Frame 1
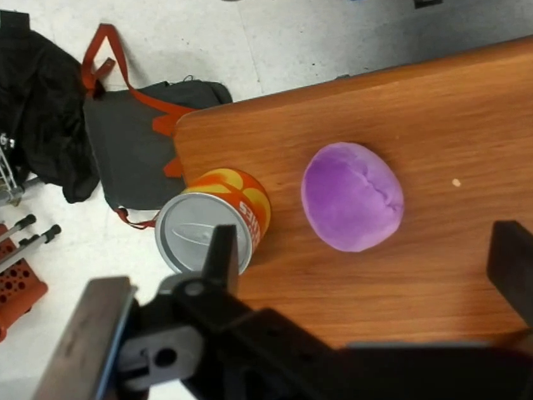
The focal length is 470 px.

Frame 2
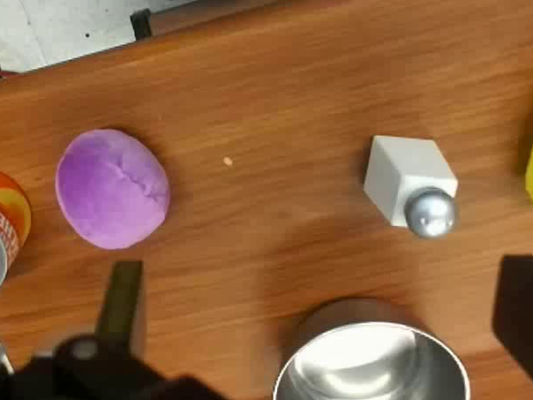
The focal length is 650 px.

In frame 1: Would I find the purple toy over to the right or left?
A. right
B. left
A.
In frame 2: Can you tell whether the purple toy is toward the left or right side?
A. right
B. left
B.
